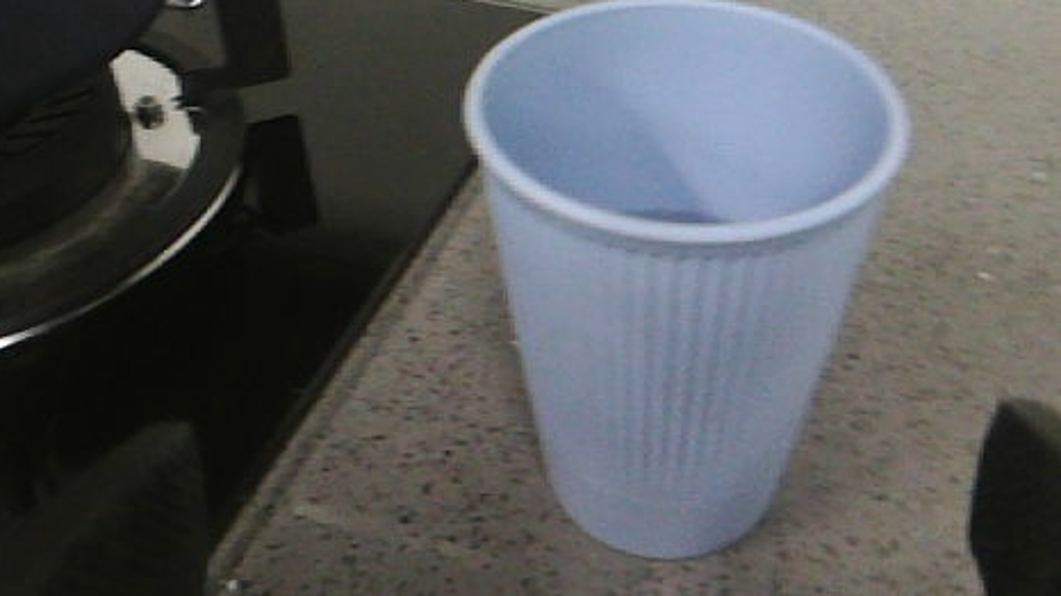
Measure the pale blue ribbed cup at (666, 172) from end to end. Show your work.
True size ≈ 11.7 cm
Edge pixels: (550, 478), (732, 2)
Size in pixels = √((732 − 550)² + (478 − 2)²) = 510 px
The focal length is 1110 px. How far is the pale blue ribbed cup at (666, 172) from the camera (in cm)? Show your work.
Distance = focal length × true size / size in pixels = 1110 × 11.7 / 510 = 25.5 cm
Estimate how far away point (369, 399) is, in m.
0.294
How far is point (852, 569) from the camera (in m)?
0.256
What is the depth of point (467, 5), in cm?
46.2
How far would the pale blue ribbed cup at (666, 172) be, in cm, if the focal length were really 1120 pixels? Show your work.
Distance = focal length × true size / size in pixels = 1120 × 11.7 / 510 = 25.7 cm
